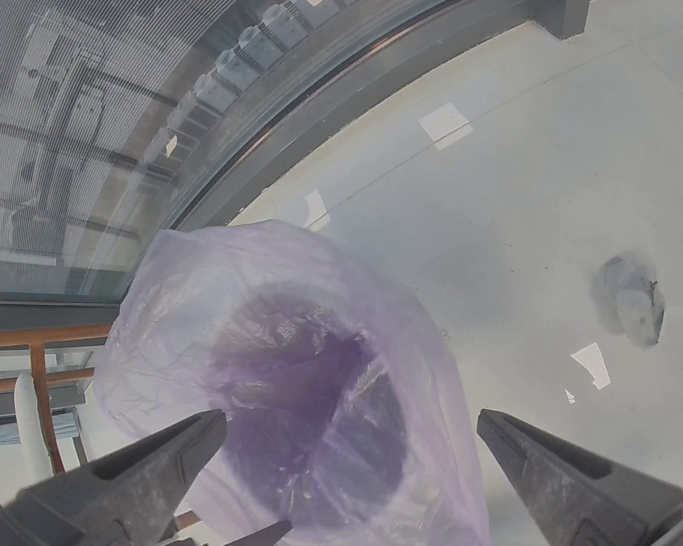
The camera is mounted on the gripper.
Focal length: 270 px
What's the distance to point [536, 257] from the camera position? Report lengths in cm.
31
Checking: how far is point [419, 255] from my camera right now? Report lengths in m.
0.39
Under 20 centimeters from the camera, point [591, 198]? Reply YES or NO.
NO
